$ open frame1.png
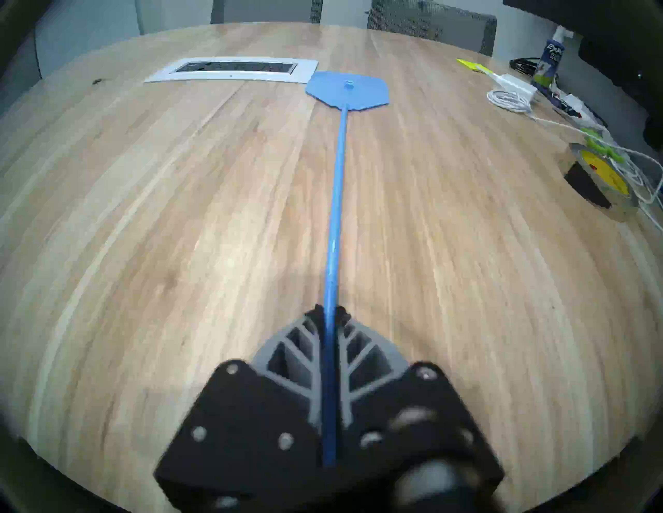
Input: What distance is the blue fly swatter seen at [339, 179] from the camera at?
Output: Looks like 18.6 cm.
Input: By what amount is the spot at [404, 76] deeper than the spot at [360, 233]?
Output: 21.1 cm.
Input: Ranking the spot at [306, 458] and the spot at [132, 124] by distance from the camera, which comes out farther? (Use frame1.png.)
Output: The spot at [132, 124], I'd say.
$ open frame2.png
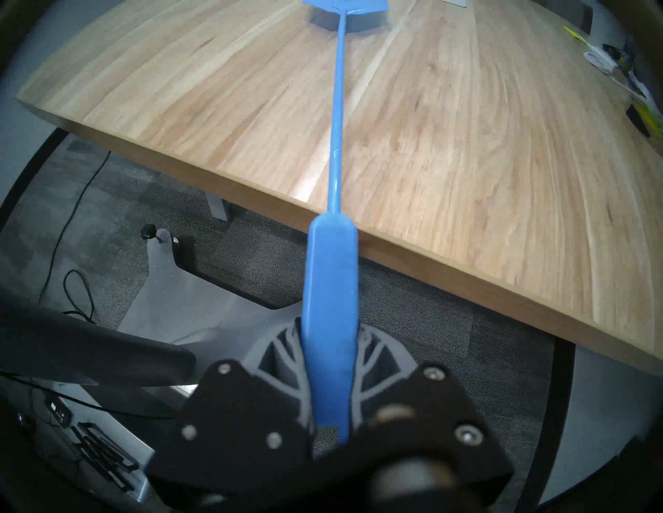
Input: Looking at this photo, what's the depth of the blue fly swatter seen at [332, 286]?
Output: Its depth is about 10.8 cm.
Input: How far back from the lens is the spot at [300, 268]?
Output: 94.6 cm or so.
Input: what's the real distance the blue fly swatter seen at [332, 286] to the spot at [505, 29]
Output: Looks like 51.2 cm.
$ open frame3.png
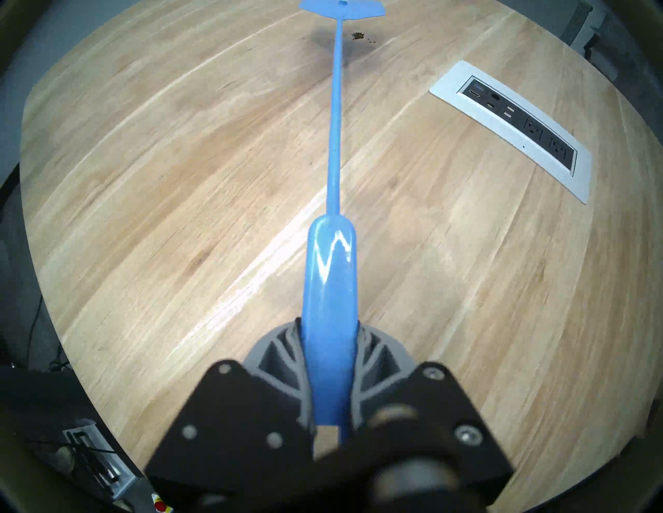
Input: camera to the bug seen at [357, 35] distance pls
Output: About 33.7 cm.
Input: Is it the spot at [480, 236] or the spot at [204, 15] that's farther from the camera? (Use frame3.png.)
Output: I'd go with the spot at [204, 15].
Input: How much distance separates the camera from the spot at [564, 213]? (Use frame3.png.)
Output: Its depth is about 24.6 cm.
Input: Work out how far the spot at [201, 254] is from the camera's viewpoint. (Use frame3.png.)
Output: I'd say 21.5 cm.
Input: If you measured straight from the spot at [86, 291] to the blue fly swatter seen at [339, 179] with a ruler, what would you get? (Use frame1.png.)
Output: 17.6 cm or so.
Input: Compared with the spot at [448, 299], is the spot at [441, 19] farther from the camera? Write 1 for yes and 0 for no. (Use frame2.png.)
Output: 0
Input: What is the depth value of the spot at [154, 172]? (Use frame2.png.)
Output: Somewhere near 118.1 cm.
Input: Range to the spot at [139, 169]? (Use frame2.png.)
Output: It's about 119.4 cm away.
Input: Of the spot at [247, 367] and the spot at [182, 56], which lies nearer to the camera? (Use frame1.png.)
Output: Should be the spot at [247, 367].
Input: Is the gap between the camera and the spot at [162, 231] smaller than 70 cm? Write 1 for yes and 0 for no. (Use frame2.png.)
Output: 0
